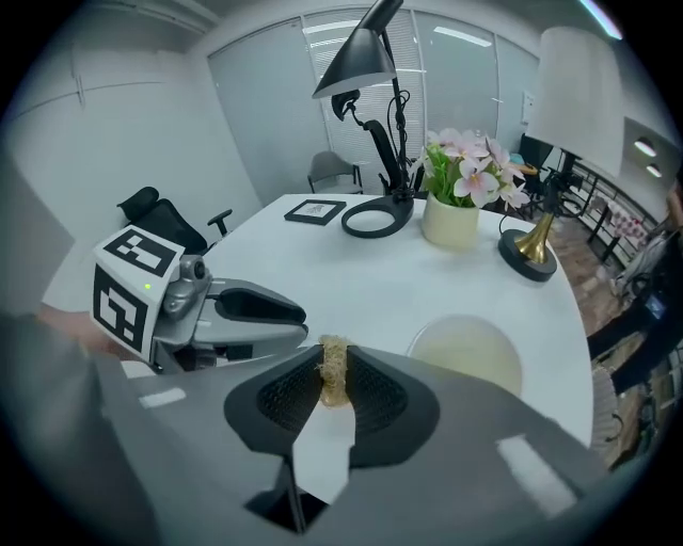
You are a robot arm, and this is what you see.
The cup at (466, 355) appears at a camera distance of 14 centimetres.
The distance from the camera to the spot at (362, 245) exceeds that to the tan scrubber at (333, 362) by 21 centimetres.
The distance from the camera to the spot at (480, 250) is 25 centimetres.
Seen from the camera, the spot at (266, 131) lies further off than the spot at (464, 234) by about 116 centimetres.
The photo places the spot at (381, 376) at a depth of 7 centimetres.
